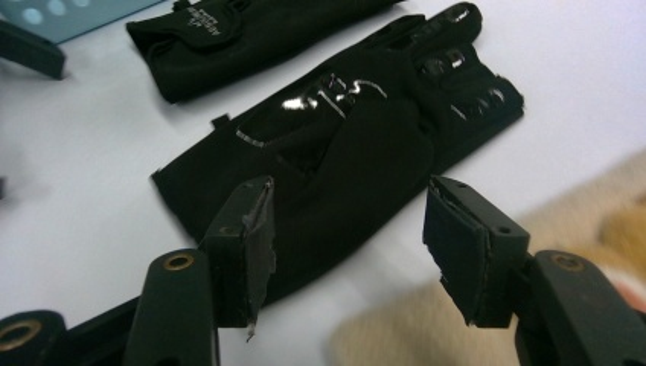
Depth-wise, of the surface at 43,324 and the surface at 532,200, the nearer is the surface at 43,324.
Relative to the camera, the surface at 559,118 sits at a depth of 0.18m.
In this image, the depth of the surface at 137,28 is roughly 0.21m.
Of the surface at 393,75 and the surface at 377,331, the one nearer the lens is the surface at 377,331.
